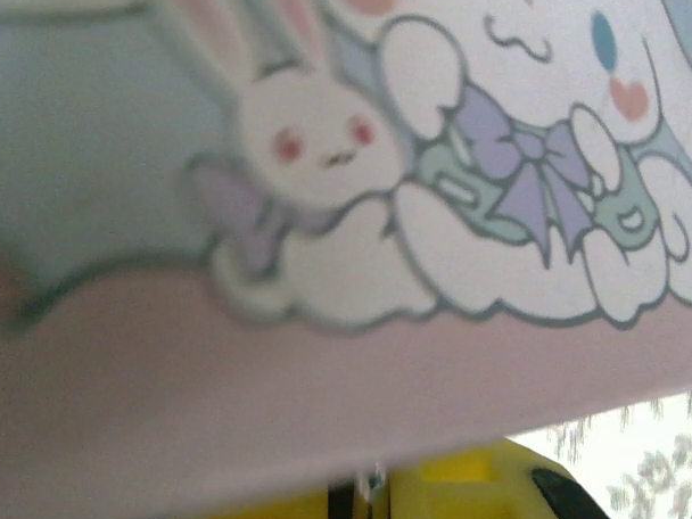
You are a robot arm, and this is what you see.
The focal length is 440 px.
What's the range from the camera to pixel <680, 458>? Answer: approx. 18.5 centimetres
Please report the distance between the lens and pixel <561, 450>. Answer: approx. 14.9 centimetres
Which one is deeper in the image, pixel <567, 436> or pixel <640, 415>? Answer: pixel <640, 415>
Please tell me the depth of pixel <583, 442> as seen from the camera. Answer: approx. 15.5 centimetres
Please tell me the depth of pixel <587, 485> as seen from the camera. Answer: approx. 15.3 centimetres
What's the distance between pixel <680, 458> and pixel <583, 442>? Answer: approx. 6.8 centimetres
